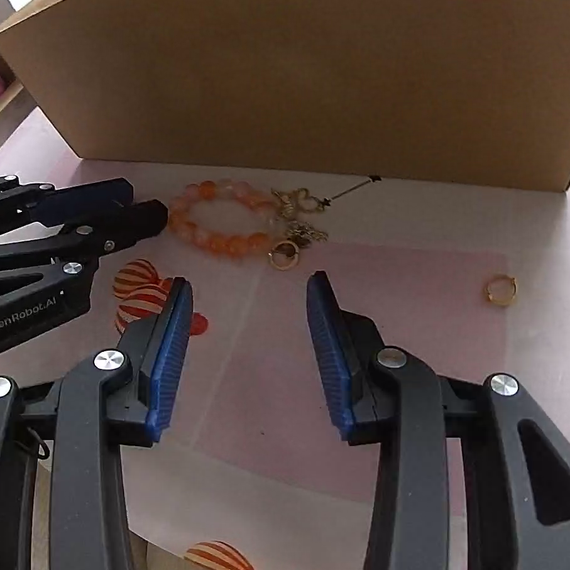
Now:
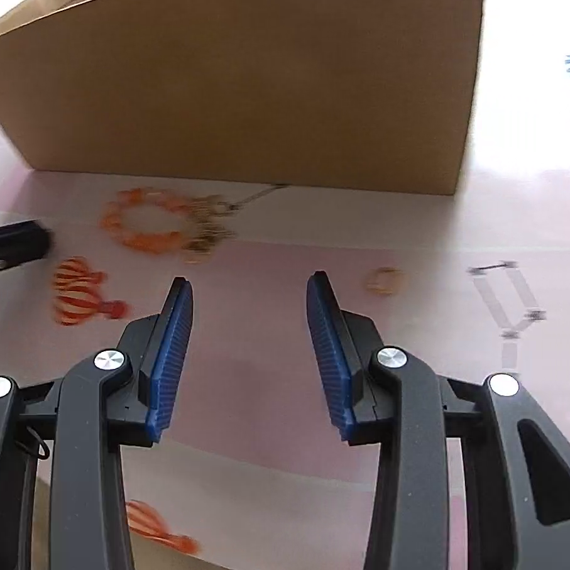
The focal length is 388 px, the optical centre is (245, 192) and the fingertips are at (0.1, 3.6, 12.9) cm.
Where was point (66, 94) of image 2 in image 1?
[122, 75]
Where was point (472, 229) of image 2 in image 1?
out of view
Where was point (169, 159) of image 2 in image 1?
[246, 148]
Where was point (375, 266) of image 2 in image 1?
[487, 272]
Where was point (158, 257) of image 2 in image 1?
[239, 262]
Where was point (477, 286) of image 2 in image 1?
out of view
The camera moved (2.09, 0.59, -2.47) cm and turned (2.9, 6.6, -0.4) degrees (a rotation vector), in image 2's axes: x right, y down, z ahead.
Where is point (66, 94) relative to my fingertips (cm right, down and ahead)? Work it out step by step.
Same point in image 1: (122, 75)
Lens distortion: too large to triangulate
Depth: about 18.7 cm
Right of the camera: about -9.6 cm
Down from the camera: about -5.3 cm
Offset = (right, down, depth) - fingertips = (-9.6, -5.3, 18.7) - (0.1, 3.6, 12.9) = (-9.7, -8.9, 5.8) cm
Would the fingertips close on that exact spot? no
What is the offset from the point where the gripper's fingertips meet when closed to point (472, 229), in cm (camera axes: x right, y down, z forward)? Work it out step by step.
Same point in image 1: out of view, so can't triangulate
Depth: about 14.8 cm
Right of the camera: about 9.9 cm
Down from the camera: about 1.6 cm
Offset = (right, down, depth) - fingertips = (9.9, 1.6, 14.8) - (0.1, 3.6, 12.9) = (9.8, -2.0, 1.9) cm
Would the fingertips close on that exact spot? no
